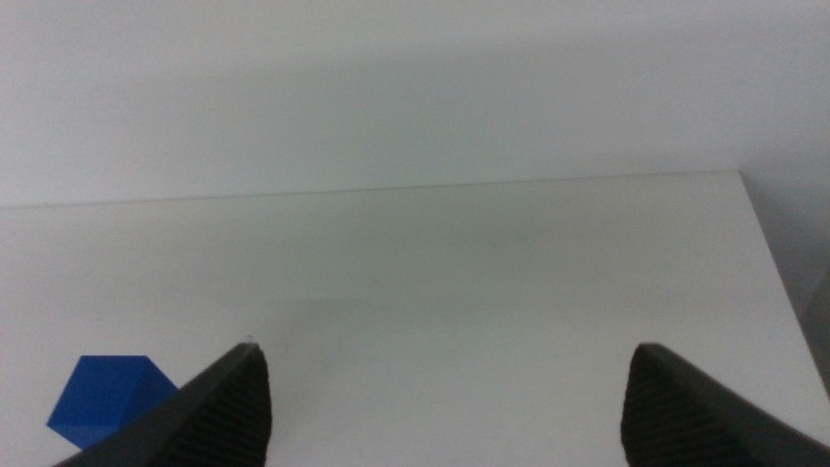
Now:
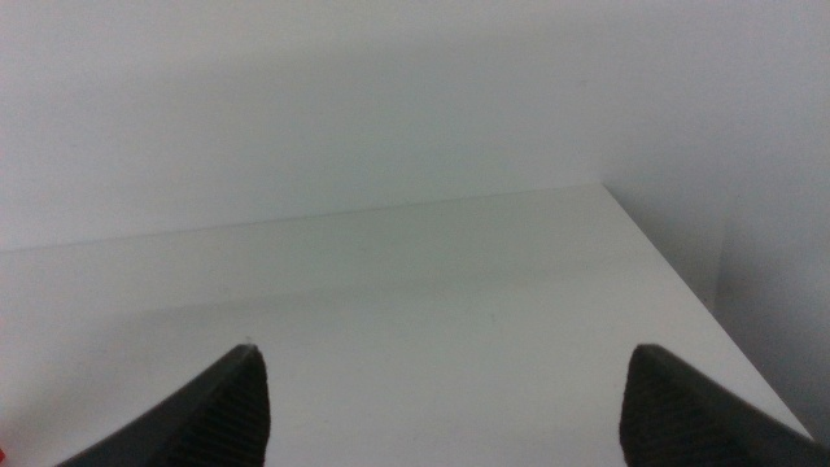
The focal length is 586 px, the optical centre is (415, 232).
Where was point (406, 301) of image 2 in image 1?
[542, 326]
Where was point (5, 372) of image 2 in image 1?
hidden
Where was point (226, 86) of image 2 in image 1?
[369, 81]
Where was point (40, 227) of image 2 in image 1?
[204, 187]
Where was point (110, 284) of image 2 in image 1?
[279, 268]
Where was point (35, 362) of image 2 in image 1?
hidden
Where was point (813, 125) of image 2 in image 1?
out of view
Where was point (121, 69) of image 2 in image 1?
[269, 65]
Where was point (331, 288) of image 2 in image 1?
[472, 300]
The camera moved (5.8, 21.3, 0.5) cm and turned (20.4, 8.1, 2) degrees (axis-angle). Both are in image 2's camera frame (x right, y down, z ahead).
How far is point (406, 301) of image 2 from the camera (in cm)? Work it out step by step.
In image 1: (542, 326)
Lens distortion: small
Corrected for the turn = (542, 326) rotated by (-20.4, -8.1, -2) degrees = (475, 555)
Parallax in y = 555 - 301 = 254 px
Pixels from centre = 555 - 232 = 323 px
Depth = (focal length * move down - pixels from centre * move ahead) / parallax = (586 * 21.3 - 323 * 0.5) / 254 = (12481.8 - 161.5) / 254 = 12320.3 / 254 = 48.5 cm
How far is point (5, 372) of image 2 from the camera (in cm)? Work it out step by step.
In image 1: hidden, so can't triangulate
Estimated depth: about 44.2 cm
